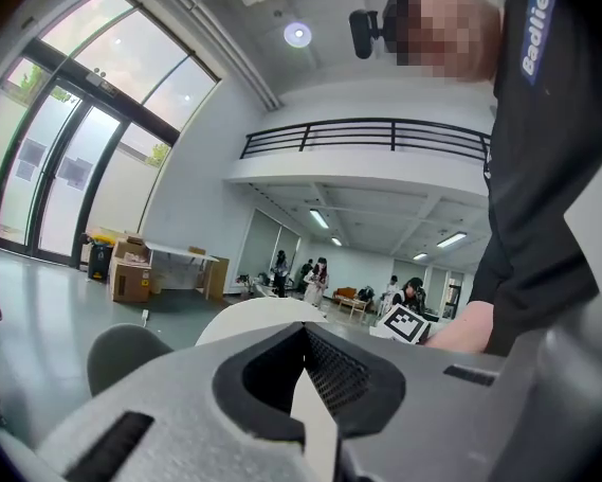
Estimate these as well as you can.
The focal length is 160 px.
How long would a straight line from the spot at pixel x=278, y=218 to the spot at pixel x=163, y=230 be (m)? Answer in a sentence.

A straight line from the spot at pixel x=278, y=218 to the spot at pixel x=163, y=230 would be 3.28 m long.

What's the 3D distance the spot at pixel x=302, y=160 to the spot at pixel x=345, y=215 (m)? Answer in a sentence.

A straight line from the spot at pixel x=302, y=160 to the spot at pixel x=345, y=215 would be 2.05 m long.

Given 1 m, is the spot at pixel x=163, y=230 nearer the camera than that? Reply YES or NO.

NO

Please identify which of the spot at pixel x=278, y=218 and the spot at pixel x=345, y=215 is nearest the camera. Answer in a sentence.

In this photo, of the spot at pixel x=278, y=218 and the spot at pixel x=345, y=215, the one closer to the camera is the spot at pixel x=345, y=215.

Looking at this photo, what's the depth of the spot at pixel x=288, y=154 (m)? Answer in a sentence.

From where the picture was taken, the spot at pixel x=288, y=154 is about 2.48 m away.

